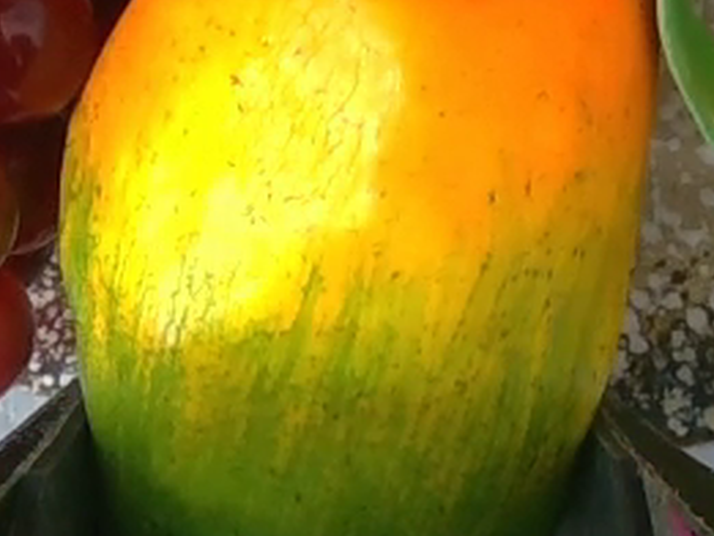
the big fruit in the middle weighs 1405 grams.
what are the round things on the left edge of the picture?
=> they're shiny dark red fruits that look like grapes.
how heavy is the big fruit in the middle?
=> 1405 grams
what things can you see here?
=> there's a big orange, yellow and green fruit, some round dark red fruits like grapes, part of a green leaf, a speckled surface and dark gripper fingers.
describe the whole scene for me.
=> it's a close-up of a large fruit fading from orange at the top to green at the bottom, with a bright shine on its left side. round red fruits sit to the left, and a bit of green leaf pokes in at the upper right. behind it is a speckled grey and brown surface, and dark gripper parts show in the lower corners.
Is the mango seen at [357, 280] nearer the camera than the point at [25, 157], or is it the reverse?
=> When the mango seen at [357, 280] and the point at [25, 157] are compared by distance to the camera, the closer is the mango seen at [357, 280].
